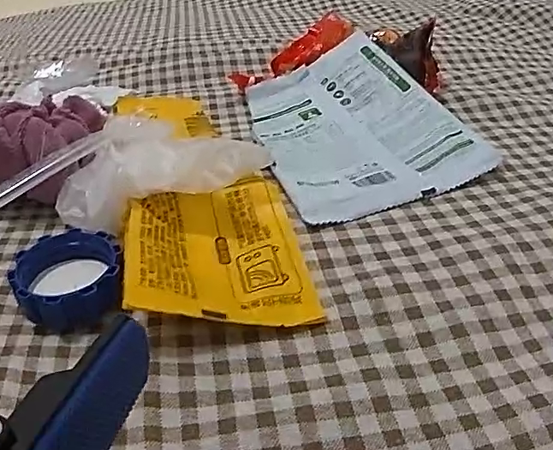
The red wrapper at x=308, y=45 lies at a distance from the checked bedspread at x=533, y=197 of about 0.24 meters.
The distance between the lens and the checked bedspread at x=533, y=197 is 0.26 meters.
Between the spot at x=395, y=57 and the spot at x=114, y=178, the one closer to the camera is the spot at x=114, y=178.
The range from the camera to the red wrapper at x=308, y=45 is 0.42 meters.
